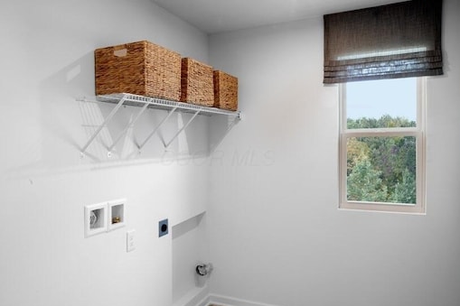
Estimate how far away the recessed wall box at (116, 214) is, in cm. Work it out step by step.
Opposite edges: (116, 199), (116, 228)
True size ~ 17.2 cm
Size in the image = 228 - 199 = 29 px
Focal length ~ 360 px
Distance = focal length * true size / size in the image = 360 * 17.2 / 29 = 213.5 cm
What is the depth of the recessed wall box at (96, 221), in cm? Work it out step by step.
Opposite edges: (95, 203), (95, 234)
True size ~ 17.3 cm
Size in the image = 234 - 203 = 31 px
Distance = focal length * true size / size in the image = 360 * 17.3 / 31 = 200.9 cm
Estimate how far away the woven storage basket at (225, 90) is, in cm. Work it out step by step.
Opposite edges: (226, 72), (225, 110)
True size ~ 29.5 cm
Size in the image = sqrt((226 - 225)**2 + (110 - 72)**2) = 38 px
Distance = focal length * true size / size in the image = 360 * 29.5 / 38 = 279.5 cm
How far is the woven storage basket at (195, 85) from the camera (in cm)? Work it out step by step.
Opposite edges: (197, 60), (197, 105)
True size ~ 30.0 cm
Size in the image = 105 - 60 = 45 px
Distance = focal length * true size / size in the image = 360 * 30.0 / 45 = 240.0 cm
